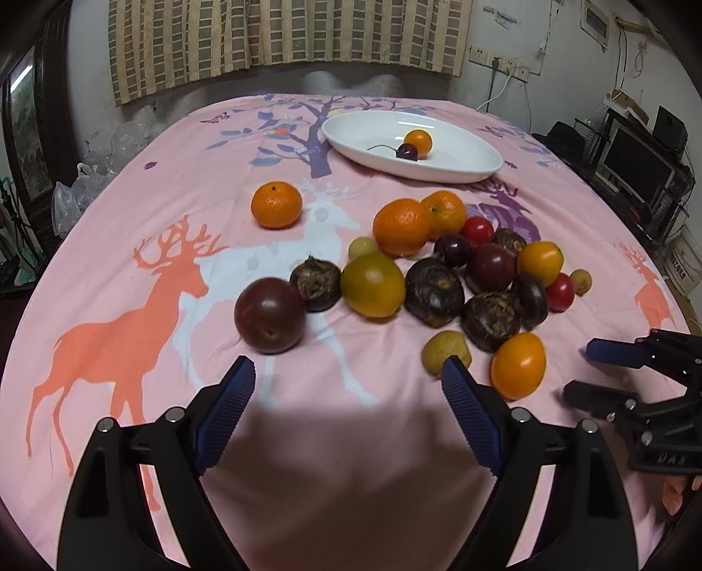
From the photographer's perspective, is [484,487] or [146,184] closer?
[484,487]

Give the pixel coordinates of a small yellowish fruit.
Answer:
[445,349]

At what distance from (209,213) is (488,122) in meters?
0.700

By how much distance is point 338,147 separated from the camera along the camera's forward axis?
283mm

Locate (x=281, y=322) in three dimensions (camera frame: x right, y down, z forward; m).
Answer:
(-0.034, 0.017, 0.136)

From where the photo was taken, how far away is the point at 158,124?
81.3 cm

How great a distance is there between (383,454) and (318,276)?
0.356ft

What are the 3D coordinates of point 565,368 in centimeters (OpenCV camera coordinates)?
(15.9, 5.8, 14.2)

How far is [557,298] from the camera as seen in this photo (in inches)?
6.61

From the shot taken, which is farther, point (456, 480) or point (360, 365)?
point (360, 365)

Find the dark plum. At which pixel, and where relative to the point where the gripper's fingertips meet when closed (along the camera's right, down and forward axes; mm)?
(270,314), offset (-39, -22, 2)

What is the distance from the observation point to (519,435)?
0.192ft

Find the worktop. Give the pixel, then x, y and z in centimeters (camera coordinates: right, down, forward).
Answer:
(132, 246), at (-20.5, -4.1, 19.5)

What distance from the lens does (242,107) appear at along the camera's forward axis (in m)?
0.474

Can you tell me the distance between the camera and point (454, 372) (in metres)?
0.100

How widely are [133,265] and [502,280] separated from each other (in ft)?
0.971

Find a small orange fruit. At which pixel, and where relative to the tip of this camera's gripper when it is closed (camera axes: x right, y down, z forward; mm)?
(418, 141), offset (91, -225, 171)

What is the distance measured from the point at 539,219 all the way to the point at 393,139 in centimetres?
24.8

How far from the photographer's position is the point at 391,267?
0.157m

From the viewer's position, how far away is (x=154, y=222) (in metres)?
0.218

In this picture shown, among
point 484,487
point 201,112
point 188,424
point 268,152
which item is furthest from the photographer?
point 201,112
